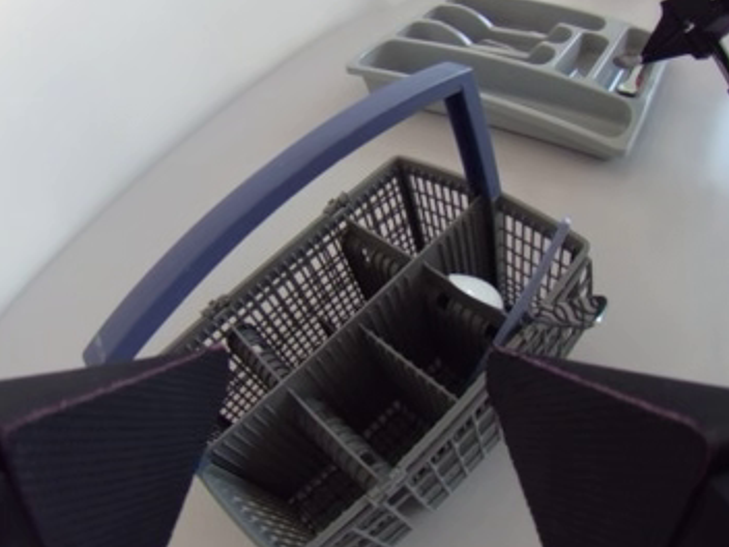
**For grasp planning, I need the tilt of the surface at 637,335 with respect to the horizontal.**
~0 degrees

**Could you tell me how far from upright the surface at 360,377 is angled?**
~1 degree

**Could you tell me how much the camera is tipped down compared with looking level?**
~49 degrees

